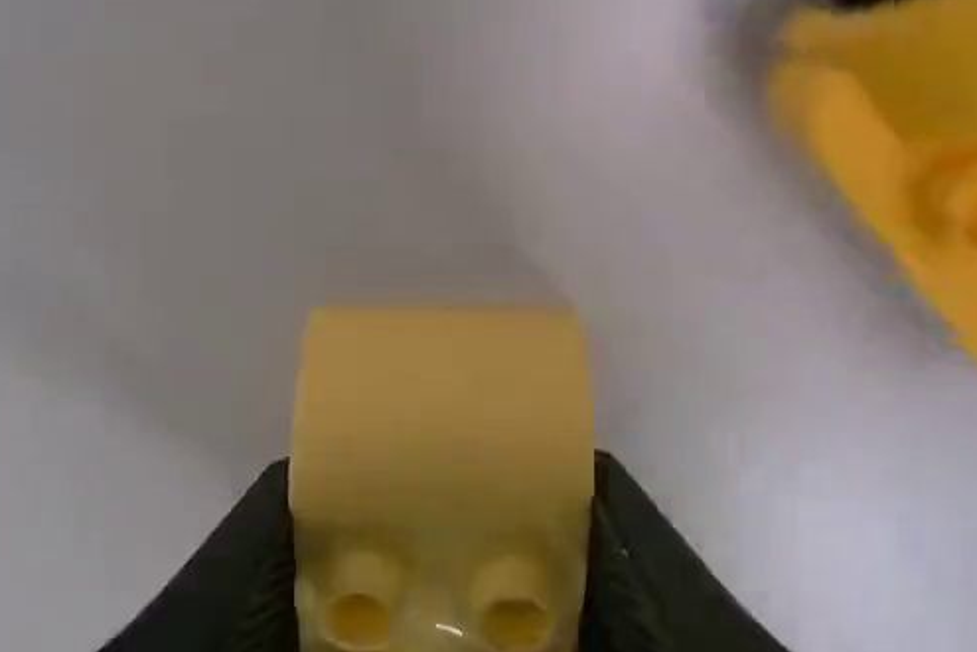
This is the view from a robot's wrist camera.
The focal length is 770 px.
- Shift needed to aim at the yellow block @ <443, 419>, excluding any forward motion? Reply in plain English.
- The move is 0.000 metres to the right and 0.019 metres up.
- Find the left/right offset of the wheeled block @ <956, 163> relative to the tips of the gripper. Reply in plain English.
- Roughly 0.044 metres to the right.
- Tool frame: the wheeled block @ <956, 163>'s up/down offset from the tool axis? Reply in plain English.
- Nudge it 0.048 metres up.
